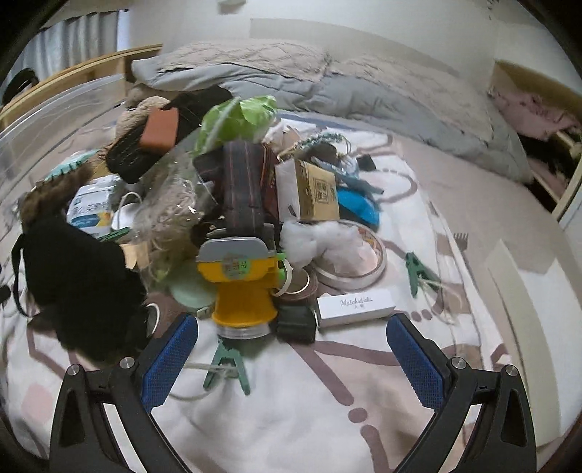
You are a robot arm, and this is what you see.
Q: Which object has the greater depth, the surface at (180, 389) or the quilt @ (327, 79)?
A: The quilt @ (327, 79)
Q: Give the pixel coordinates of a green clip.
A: (227, 364)
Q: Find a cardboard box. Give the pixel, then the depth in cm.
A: (308, 189), 18.9 centimeters
